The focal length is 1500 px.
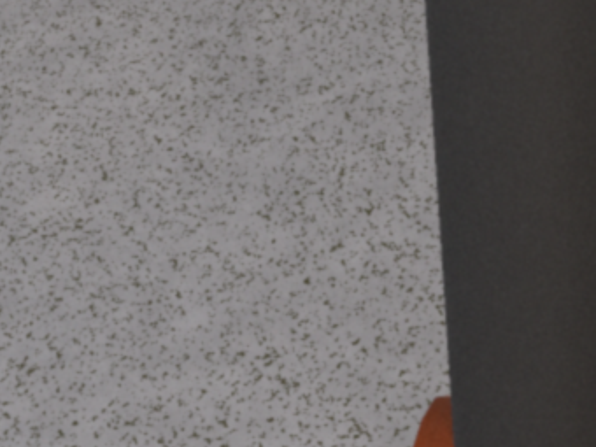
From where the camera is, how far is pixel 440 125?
1.371 ft

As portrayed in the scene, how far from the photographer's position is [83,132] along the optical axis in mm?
2260

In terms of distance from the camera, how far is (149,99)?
2283mm

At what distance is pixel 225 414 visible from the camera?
1830 mm

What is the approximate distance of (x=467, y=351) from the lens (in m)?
0.449

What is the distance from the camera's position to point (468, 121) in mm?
405
